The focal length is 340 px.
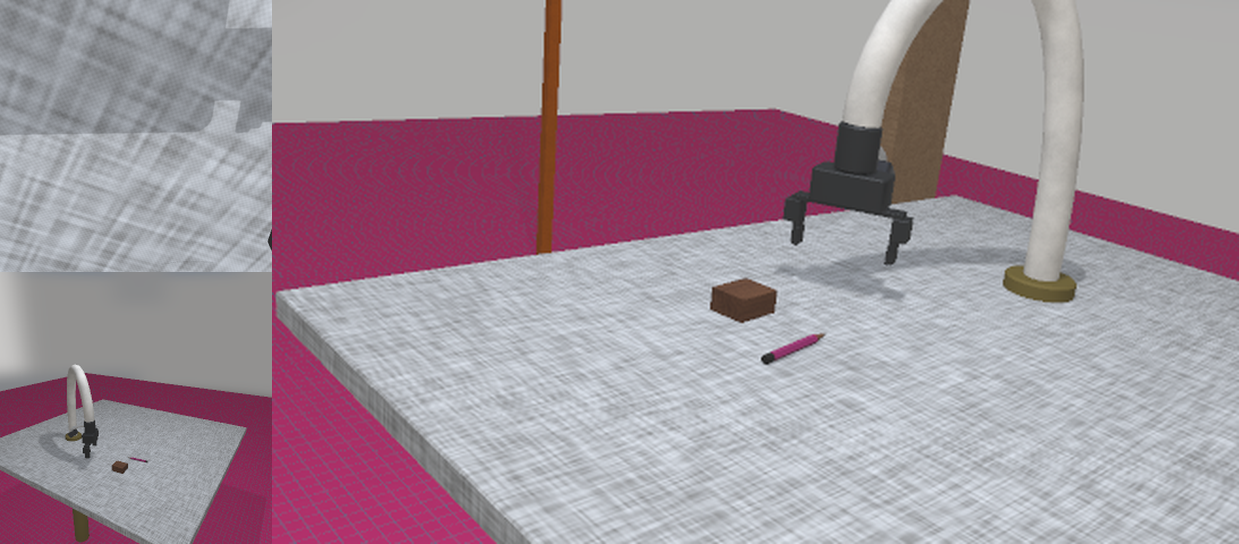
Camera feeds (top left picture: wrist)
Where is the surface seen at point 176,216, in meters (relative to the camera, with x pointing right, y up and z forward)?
(0.020, -0.039, 0.166)

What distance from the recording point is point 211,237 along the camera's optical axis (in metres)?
0.175

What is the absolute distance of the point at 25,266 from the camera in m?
0.184

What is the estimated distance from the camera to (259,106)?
0.439 ft

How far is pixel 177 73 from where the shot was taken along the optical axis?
125 millimetres

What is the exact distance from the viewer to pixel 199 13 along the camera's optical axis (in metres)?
0.113

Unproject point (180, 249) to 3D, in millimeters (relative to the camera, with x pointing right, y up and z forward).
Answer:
(23, -60, 180)

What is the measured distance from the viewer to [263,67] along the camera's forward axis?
0.125 metres

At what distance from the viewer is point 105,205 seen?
16.0cm

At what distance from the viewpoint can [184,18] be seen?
114 mm

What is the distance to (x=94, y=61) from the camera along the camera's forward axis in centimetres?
12.1

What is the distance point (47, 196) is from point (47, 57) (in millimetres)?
67

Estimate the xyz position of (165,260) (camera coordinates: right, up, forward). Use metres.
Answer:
(0.016, -0.067, 0.184)

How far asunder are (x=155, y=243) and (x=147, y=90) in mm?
88
